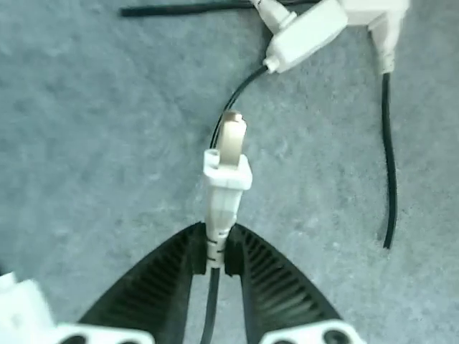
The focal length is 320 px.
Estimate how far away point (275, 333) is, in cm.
7.7
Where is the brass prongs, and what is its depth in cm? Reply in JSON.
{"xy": [231, 137], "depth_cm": 9.8}
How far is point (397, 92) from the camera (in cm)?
25.0
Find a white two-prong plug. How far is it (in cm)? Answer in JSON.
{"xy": [228, 180], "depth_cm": 10.2}
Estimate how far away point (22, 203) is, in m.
0.192
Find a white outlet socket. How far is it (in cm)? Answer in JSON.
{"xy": [305, 32], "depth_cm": 20.1}
